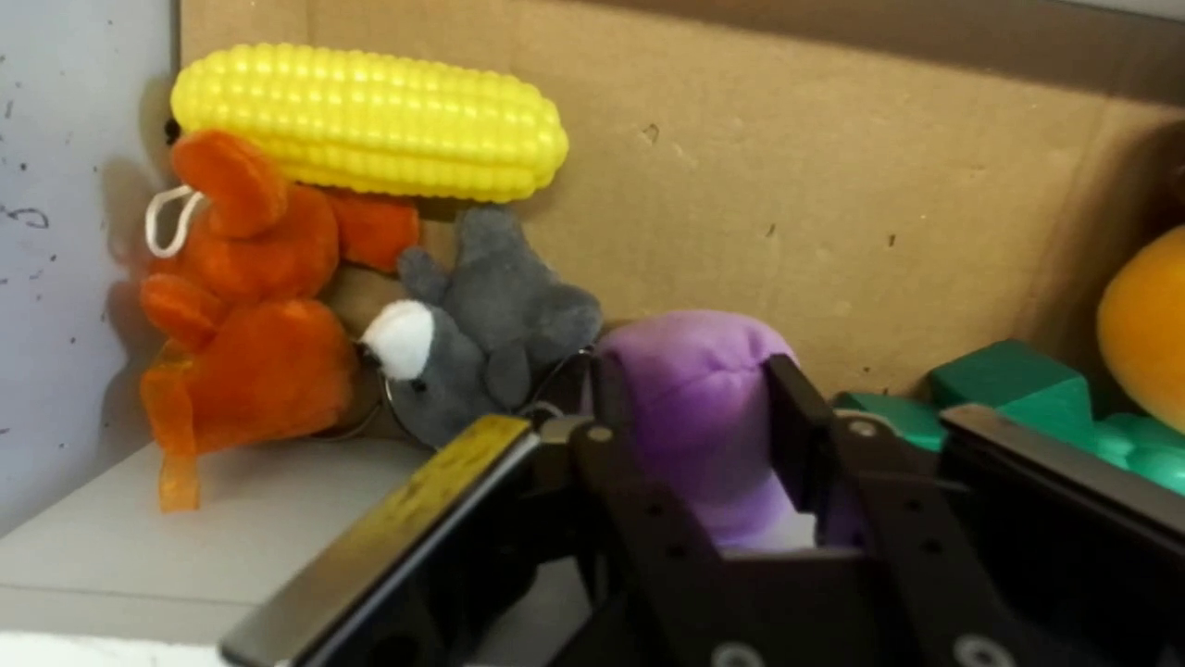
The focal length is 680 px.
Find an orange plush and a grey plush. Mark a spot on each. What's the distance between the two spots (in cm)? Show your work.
Orange plush: pixel (244, 383), depth ≈ 16.0 cm
Grey plush: pixel (524, 316), depth ≈ 18.0 cm
Gap in the image plane ≈ 6.6 cm
Depth gap = 18.0 − 16.0 = 2.0 cm
Straight-line distance = √(gap in the image plane² + depth gap²) = √(6.6² + 2.0²) = 6.9 cm
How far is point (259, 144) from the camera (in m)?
0.169
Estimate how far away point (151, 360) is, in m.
0.179
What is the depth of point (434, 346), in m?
0.174
